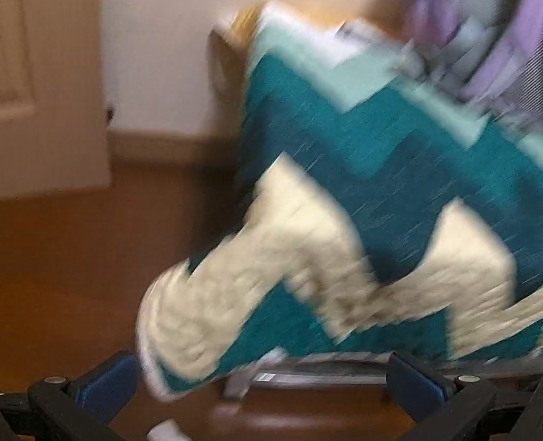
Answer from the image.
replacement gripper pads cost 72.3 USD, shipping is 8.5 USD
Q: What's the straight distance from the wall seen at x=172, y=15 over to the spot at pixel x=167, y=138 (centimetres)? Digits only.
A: 26.2
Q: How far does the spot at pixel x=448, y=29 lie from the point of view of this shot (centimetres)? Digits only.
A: 40.8
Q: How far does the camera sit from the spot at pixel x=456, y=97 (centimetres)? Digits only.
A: 42.3
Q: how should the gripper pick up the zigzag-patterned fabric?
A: Pinch a loose fold or the hanging edge gently and lift slowly so it doesn't snag on the metal bar below.
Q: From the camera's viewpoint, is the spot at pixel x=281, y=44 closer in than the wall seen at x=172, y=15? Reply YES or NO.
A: YES
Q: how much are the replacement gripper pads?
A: 72.3 USD
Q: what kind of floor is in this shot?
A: It's a smooth reddish-brown floor, probably wood.
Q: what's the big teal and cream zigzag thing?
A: a blanket or fabric cover
